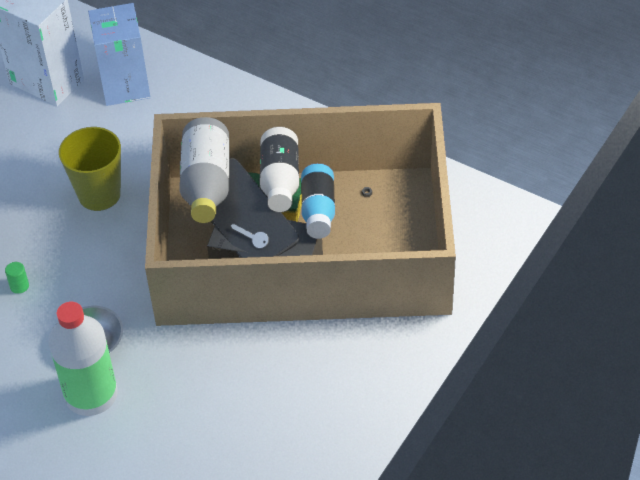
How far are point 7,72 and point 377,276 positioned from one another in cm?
68.5

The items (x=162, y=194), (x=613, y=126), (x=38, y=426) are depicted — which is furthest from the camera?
(x=613, y=126)

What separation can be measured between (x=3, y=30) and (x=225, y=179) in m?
0.449

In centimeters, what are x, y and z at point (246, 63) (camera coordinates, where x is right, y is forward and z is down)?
(-16.6, 352.3, -40.0)

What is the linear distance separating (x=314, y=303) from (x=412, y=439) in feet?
2.284

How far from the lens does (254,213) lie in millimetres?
1990

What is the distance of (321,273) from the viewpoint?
191.7 cm

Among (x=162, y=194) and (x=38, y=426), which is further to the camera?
(x=162, y=194)

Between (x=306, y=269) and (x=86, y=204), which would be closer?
(x=306, y=269)

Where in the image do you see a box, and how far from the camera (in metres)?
(119, 54), 2.172 metres

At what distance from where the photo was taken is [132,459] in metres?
1.870

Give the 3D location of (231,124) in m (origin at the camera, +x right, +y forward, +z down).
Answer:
(-0.118, 2.069, -0.154)

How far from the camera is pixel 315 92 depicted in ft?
11.347

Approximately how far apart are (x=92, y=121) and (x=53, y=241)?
222 mm

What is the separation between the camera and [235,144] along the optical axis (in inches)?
82.66

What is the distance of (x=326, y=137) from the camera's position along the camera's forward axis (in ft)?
6.867

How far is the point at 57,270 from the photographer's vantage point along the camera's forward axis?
6.746 feet

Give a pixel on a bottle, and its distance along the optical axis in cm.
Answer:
(318, 199), 196.0 cm

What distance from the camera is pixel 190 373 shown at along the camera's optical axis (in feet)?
6.385
